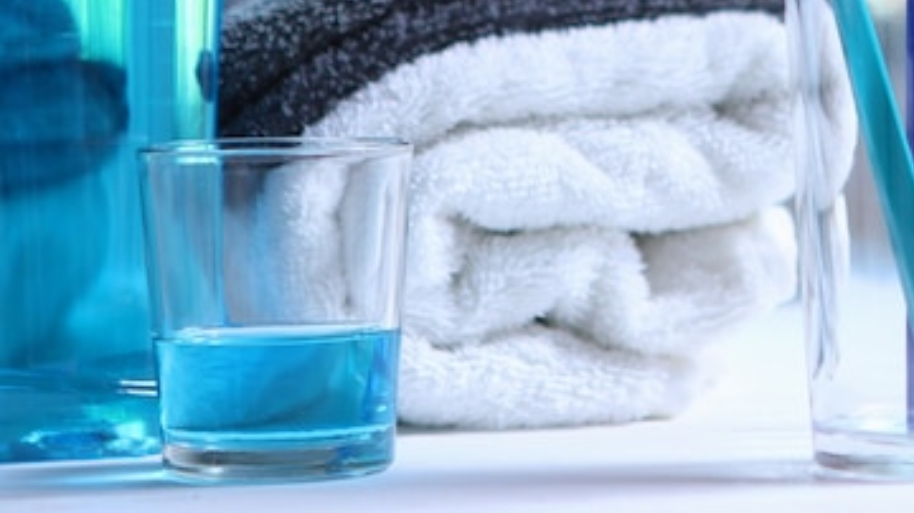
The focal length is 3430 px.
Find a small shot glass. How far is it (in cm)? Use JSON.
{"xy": [275, 303], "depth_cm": 74.6}
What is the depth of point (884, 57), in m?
0.74
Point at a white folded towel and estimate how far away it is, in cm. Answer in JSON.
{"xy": [536, 140], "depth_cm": 82.7}
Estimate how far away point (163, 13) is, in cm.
79.0
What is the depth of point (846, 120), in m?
0.74
